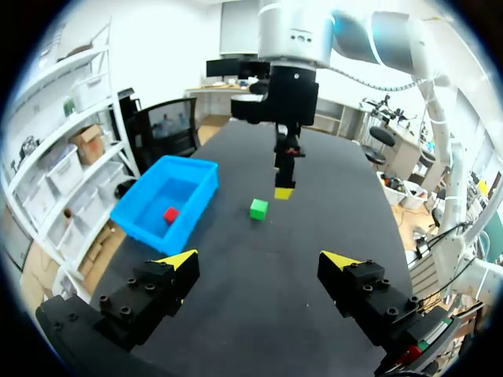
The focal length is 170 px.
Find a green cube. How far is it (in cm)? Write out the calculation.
Position in the image: (259, 206)
Endpoints: (256, 219), (260, 200)
Size in pixels = √((260 − 256)² + (219 − 200)²) = 19 px
Real size ≈ 4.2 cm
Depth = focal length × real size ÷ size in pixels = 170 × 4.2 ÷ 19 = 37.6 cm
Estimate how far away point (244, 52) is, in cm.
240.0
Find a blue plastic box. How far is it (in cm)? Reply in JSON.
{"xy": [182, 184], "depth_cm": 41.7}
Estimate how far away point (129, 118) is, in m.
1.144
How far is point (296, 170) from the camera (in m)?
0.510
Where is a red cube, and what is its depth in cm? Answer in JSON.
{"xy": [170, 216], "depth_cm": 30.1}
